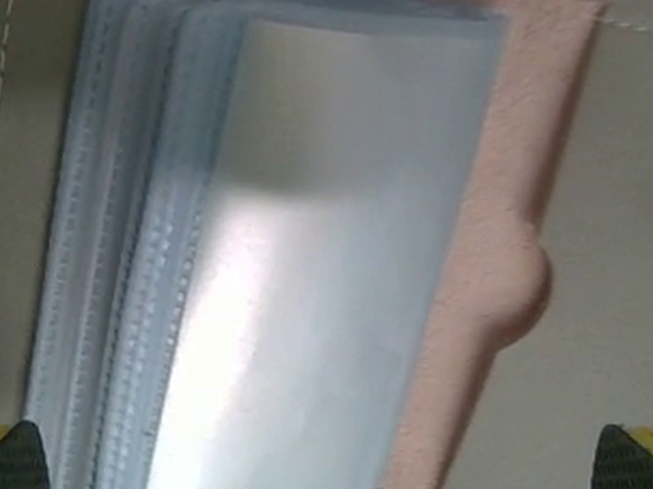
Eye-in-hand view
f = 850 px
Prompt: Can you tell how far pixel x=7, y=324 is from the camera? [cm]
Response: Approximately 10.6 cm.

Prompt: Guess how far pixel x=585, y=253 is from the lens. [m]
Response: Approximately 0.153 m.

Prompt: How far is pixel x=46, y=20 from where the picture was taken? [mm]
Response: Approximately 92 mm.

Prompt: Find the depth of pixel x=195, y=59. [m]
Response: Approximately 0.092 m.

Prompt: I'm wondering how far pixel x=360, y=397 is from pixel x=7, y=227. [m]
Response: Approximately 0.061 m.

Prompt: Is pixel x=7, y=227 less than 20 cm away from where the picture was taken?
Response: Yes.

